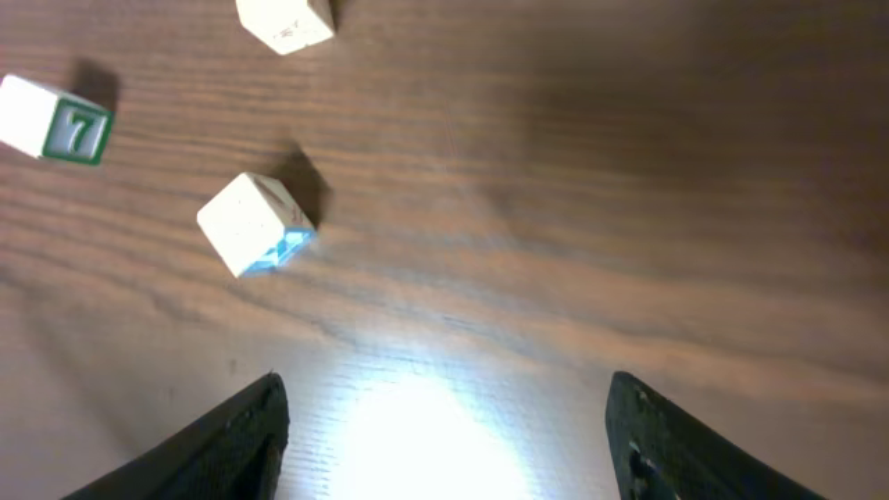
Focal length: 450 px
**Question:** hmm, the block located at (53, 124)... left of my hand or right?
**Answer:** left

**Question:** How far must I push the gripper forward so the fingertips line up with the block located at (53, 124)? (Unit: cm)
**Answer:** 13.7 centimetres

